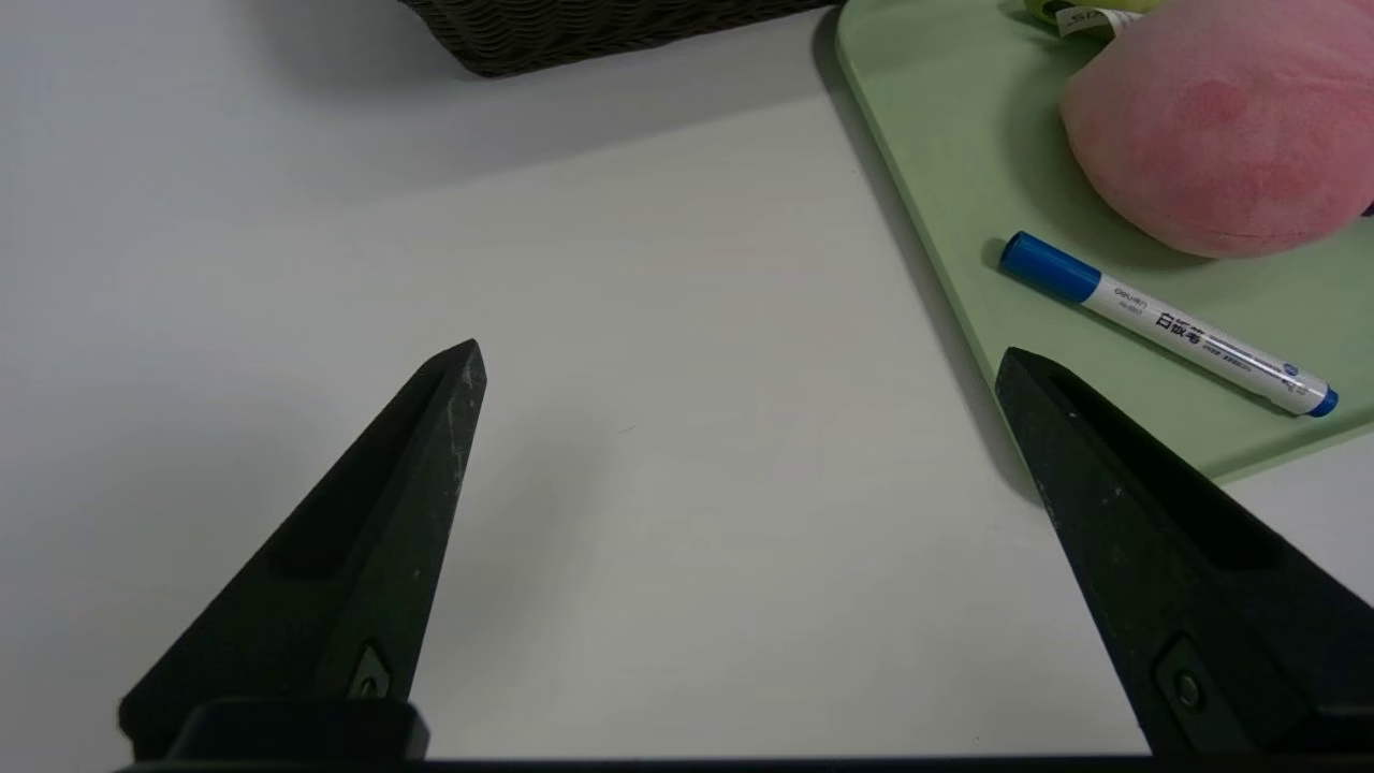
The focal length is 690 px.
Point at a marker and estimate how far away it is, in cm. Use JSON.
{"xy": [1037, 261], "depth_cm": 29.1}
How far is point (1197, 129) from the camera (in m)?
0.26
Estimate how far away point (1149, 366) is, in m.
0.29
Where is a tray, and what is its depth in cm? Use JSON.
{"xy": [956, 66], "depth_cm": 33.5}
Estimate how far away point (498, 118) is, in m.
0.32
